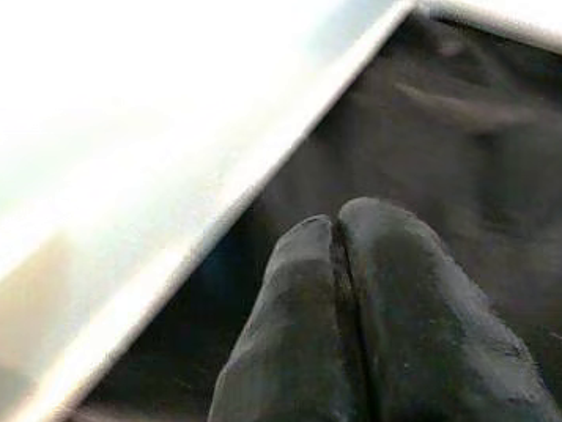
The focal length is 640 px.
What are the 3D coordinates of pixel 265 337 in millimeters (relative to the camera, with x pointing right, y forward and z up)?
(-2, 68, -13)

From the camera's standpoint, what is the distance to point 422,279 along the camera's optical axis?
70 millimetres

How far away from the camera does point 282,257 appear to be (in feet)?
0.275

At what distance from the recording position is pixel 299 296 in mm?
72

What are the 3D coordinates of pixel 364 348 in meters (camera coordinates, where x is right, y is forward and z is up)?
(0.009, 0.068, -0.014)

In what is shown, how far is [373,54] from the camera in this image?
34.2 centimetres

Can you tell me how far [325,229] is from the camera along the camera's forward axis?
88 millimetres

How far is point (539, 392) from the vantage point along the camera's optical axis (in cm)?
6.1

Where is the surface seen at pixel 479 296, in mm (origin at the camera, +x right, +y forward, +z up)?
(23, 73, -10)

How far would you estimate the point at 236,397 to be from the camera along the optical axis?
6.3 centimetres

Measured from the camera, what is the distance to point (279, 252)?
0.285ft

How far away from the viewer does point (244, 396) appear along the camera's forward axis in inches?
2.47
